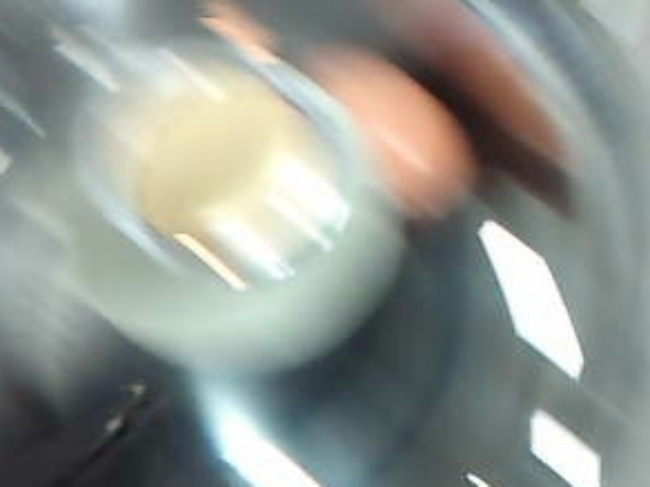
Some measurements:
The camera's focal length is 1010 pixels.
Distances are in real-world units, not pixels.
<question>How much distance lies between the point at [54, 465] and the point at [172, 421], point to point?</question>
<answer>21.9cm</answer>
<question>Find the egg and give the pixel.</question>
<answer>[399, 125]</answer>
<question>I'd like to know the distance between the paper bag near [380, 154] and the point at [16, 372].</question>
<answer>can't see any paper bag</answer>
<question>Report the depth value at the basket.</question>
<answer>not found</answer>
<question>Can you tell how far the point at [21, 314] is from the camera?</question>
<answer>32.9cm</answer>
